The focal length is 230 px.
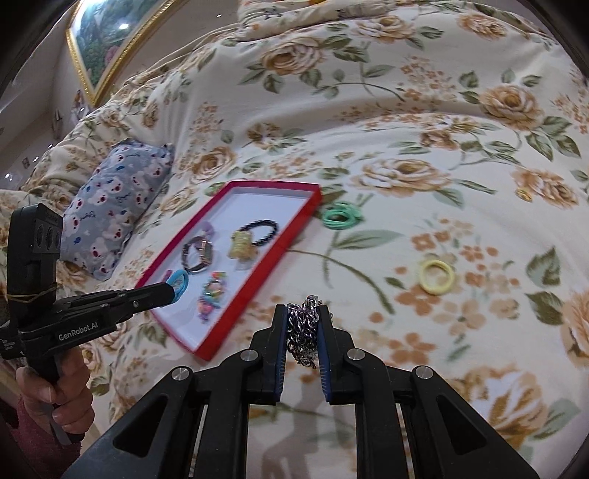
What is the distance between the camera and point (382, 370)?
63 mm

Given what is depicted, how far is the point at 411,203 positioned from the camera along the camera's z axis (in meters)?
0.270

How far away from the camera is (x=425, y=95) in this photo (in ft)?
1.226

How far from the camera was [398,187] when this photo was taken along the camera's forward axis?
299 mm

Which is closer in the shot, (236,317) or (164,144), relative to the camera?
(236,317)

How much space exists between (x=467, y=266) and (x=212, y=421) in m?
0.241

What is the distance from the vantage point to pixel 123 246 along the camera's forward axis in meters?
0.569

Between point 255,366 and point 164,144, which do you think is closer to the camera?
point 255,366

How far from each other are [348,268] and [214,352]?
172 millimetres

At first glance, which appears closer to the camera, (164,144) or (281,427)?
(281,427)

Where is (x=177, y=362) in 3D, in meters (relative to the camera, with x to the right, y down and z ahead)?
(-0.142, 0.128, 0.215)

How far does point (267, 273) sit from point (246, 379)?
20.8cm

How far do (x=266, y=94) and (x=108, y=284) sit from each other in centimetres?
67.6

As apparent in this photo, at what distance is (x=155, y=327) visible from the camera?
0.896 feet

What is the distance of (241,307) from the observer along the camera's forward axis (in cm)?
24.3

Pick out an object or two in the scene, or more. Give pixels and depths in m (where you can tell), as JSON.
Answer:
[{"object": "tray", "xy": [258, 280], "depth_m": 0.259}, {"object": "blue patterned pillow", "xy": [114, 206], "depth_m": 0.532}, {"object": "bunched silver chain", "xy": [306, 332]}]

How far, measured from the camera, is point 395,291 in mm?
201

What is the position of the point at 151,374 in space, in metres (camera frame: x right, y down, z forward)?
(-0.177, 0.147, 0.201)
